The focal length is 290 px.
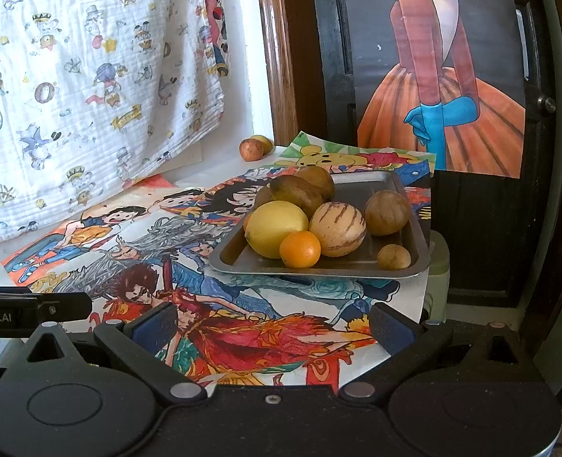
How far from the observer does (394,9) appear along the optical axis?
0.690 metres

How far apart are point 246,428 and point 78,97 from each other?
520mm

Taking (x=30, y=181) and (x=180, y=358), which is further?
(x=30, y=181)

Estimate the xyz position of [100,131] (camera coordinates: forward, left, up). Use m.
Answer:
(0.418, 0.306, 0.167)

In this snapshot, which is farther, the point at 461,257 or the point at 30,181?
the point at 461,257

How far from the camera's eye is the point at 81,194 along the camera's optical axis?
1.344 ft

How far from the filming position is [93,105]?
0.394 meters

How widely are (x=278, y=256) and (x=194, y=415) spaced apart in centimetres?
22.3

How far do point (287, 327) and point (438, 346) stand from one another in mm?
133

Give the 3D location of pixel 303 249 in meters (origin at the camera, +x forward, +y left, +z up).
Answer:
(0.241, -0.018, -0.017)

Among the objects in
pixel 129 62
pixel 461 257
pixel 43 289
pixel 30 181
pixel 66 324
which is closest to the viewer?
pixel 66 324

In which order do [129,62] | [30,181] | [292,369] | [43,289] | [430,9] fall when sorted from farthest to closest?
[430,9] → [129,62] → [30,181] → [43,289] → [292,369]

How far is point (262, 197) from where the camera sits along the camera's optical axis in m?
0.357

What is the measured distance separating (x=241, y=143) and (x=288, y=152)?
0.401 ft

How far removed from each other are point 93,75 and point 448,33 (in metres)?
0.947

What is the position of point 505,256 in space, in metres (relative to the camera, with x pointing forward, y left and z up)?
(0.875, -0.846, -0.102)

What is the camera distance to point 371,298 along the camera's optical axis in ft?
0.689

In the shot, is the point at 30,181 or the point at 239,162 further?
the point at 239,162

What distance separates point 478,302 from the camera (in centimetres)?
97.4

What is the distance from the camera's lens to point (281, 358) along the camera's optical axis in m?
0.167

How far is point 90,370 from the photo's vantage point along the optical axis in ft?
0.173

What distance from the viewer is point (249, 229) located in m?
0.272

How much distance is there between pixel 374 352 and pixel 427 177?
35.6 cm
